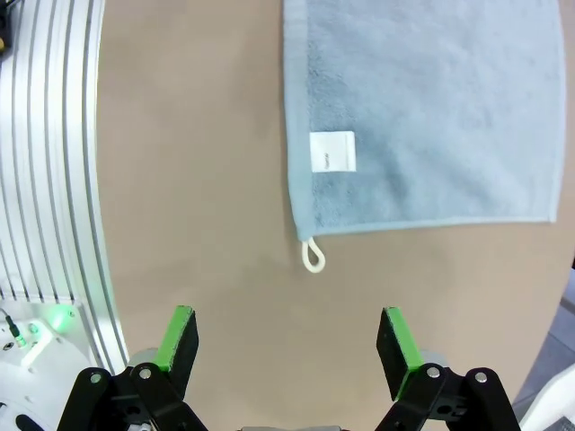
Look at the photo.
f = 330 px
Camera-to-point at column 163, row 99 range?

Around 22 cm

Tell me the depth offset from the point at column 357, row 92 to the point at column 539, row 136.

Around 4 cm

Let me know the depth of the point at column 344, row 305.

Around 29 cm

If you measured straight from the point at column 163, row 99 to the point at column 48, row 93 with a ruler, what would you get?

Around 24 cm

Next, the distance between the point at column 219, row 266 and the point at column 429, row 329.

Around 24 cm

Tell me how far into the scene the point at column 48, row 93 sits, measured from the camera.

Around 31 cm

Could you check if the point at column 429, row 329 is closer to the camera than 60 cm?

Yep

